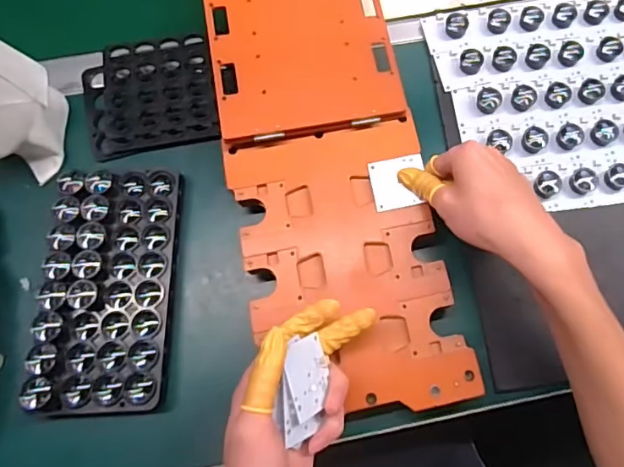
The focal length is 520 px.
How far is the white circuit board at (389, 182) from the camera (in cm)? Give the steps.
Endpoints: (368, 177), (423, 166)
True span ≈ 4.8 cm
Span in pixels = √((423 - 368)² + (177 - 166)²) = 56 px
Distance = focal length · true span / span in pixels = 520 · 4.8 / 56 = 44.6 cm
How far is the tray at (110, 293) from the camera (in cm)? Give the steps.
Endpoints: (122, 173), (87, 416)
True span ≈ 20.3 cm
Span in pixels = √((122 - 87)² + (416 - 173)²) = 246 px
Distance = focal length · true span / span in pixels = 520 · 20.3 / 246 = 42.9 cm
